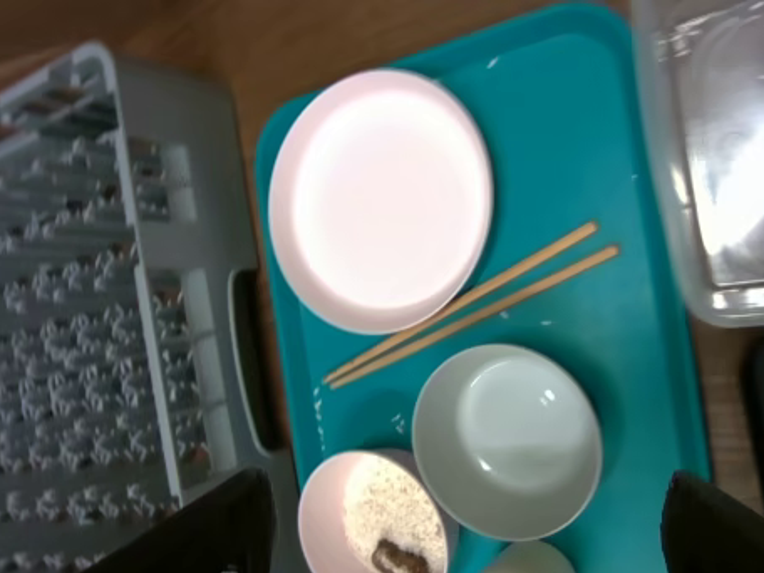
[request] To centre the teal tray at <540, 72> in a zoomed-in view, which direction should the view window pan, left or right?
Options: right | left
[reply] right
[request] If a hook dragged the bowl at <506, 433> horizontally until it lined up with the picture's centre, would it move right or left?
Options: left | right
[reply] left
